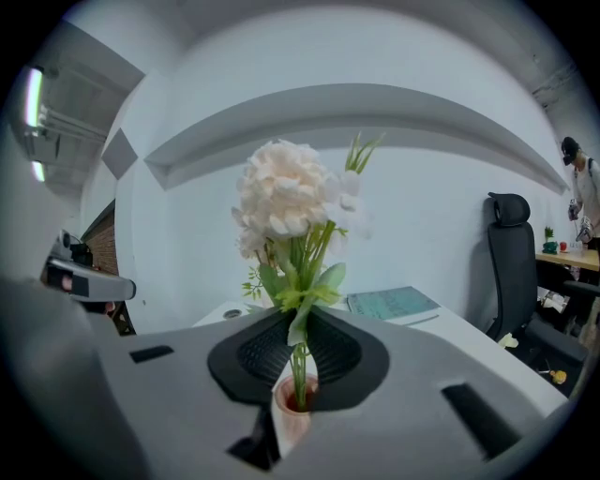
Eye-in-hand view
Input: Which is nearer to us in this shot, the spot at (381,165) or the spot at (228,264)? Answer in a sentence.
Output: In the comparison between the spot at (381,165) and the spot at (228,264), the closer to the camera is the spot at (381,165).
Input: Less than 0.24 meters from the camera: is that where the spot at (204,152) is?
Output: No.
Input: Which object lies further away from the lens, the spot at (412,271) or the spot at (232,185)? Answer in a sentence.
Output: Between the spot at (412,271) and the spot at (232,185), the object deeper in the scene is the spot at (232,185).
